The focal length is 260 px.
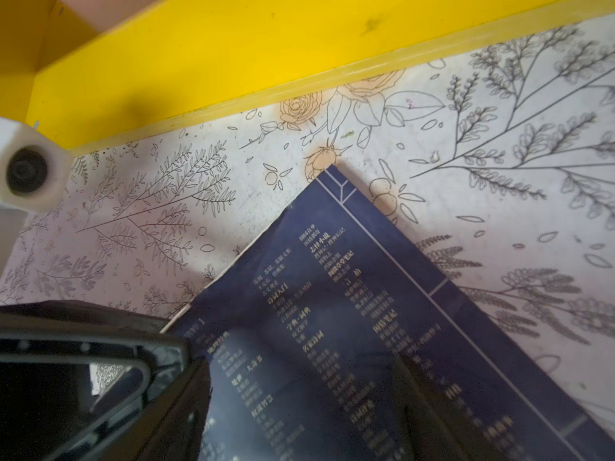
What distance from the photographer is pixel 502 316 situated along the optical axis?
3.77 inches

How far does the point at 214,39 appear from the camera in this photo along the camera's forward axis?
0.164 meters

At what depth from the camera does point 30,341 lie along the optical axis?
7.6cm

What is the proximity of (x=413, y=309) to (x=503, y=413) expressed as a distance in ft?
0.125

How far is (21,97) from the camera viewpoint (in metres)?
0.266

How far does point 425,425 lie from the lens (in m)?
0.079

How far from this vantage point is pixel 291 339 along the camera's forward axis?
113 mm

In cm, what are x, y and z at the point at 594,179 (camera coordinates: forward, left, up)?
(9.1, -9.9, 1.6)

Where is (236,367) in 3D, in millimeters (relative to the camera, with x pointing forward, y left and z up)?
(117, 32, -58)

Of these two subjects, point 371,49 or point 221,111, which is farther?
point 221,111

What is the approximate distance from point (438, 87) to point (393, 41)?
0.028m

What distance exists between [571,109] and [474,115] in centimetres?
3.0

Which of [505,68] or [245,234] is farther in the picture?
[245,234]

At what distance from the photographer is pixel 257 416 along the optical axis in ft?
0.365

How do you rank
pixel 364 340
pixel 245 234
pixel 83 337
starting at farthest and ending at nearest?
pixel 245 234, pixel 364 340, pixel 83 337

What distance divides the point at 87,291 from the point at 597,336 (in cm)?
28.8

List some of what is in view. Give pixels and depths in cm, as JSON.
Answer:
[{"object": "thin navy-blue paperback", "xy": [375, 300], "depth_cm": 10.5}]

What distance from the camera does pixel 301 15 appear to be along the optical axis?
0.138 meters
